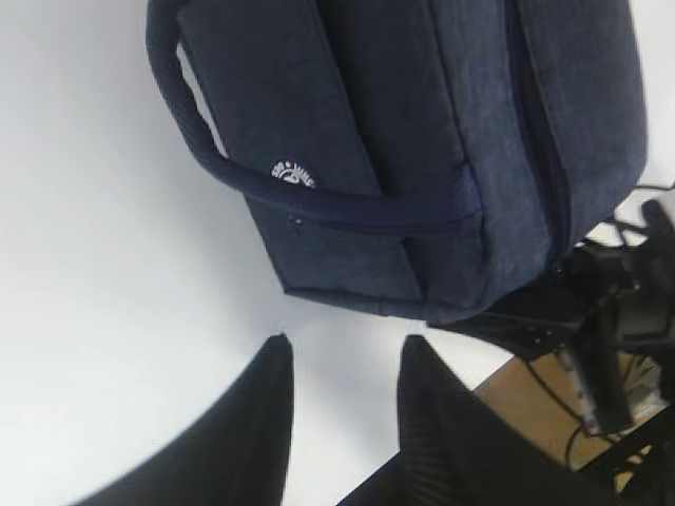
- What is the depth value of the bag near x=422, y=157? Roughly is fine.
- 19 cm
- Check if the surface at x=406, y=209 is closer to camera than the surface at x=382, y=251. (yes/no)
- Yes
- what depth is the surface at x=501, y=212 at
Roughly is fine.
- 18 cm
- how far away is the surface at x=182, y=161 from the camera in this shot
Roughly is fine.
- 30 cm
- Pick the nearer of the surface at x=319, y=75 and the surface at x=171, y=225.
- The surface at x=319, y=75
